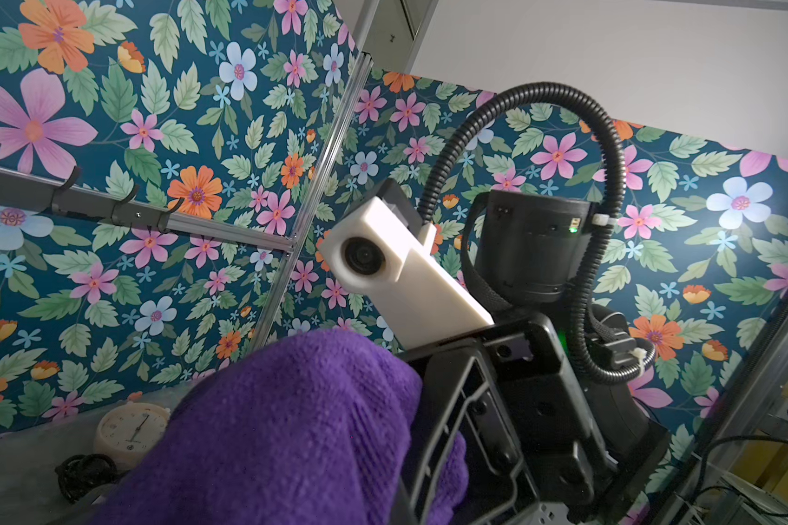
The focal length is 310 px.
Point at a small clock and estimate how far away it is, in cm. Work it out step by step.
Location: (133, 424)
Opposite edges: (111, 458), (148, 403)
Apparent span = sqrt((148 - 111)^2 + (458 - 403)^2) = 66 px
Physical span: about 11.9 cm
Depth = focal length * physical span / apparent span = 310 * 11.9 / 66 = 55.9 cm
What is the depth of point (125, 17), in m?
0.43
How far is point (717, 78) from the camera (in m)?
0.62
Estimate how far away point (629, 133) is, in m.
0.67
